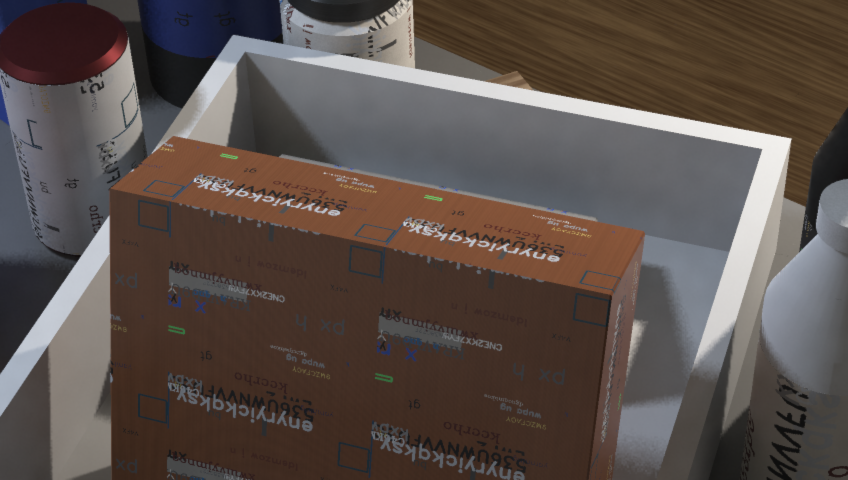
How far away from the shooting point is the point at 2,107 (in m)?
1.069

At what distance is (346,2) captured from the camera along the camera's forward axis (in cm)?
97.7

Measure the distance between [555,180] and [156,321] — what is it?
10.86 inches

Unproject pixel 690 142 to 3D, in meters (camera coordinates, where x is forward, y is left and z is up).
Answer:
(0.940, -0.133, 0.049)

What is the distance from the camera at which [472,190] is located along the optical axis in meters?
1.010

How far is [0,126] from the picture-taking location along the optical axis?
3.530ft

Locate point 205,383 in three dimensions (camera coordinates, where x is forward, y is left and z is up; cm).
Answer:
(79.2, 9.2, -6.0)

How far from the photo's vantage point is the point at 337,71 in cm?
98.5

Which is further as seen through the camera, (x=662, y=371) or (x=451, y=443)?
(x=662, y=371)

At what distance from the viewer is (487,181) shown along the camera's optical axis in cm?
100.2

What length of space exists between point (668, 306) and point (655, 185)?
63 mm

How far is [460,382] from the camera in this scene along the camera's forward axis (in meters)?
0.752

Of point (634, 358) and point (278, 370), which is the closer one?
point (278, 370)

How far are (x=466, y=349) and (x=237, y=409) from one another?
4.34 inches

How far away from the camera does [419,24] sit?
2485 millimetres

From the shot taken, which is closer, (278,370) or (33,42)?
(278,370)

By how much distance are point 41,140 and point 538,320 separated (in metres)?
0.323

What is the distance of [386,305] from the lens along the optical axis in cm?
74.8

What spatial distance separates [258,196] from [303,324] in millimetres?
56

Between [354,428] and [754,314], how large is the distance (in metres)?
0.251

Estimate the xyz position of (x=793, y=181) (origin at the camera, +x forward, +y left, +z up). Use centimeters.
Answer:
(223.4, -43.8, 6.9)
